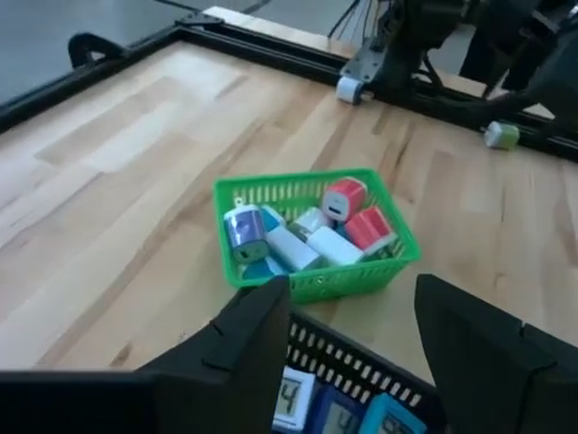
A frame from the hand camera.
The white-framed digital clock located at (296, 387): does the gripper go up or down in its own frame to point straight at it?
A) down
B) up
A) down
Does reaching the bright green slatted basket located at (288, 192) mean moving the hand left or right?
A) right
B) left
B) left
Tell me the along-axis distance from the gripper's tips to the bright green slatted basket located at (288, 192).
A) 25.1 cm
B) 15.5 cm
A) 25.1 cm
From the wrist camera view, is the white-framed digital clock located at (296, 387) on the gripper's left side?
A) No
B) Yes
B) Yes
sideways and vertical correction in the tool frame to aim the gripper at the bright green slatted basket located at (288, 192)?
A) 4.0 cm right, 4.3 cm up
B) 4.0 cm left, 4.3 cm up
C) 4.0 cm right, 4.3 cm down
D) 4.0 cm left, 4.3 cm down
D) 4.0 cm left, 4.3 cm down
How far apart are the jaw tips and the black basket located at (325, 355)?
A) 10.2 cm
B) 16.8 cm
B) 16.8 cm
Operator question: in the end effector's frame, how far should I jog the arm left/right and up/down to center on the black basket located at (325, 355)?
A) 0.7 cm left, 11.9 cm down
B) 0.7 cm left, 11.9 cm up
A) 0.7 cm left, 11.9 cm down
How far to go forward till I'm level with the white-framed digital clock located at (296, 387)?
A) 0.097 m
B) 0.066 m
A) 0.097 m
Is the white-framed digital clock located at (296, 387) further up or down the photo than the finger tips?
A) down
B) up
A) down
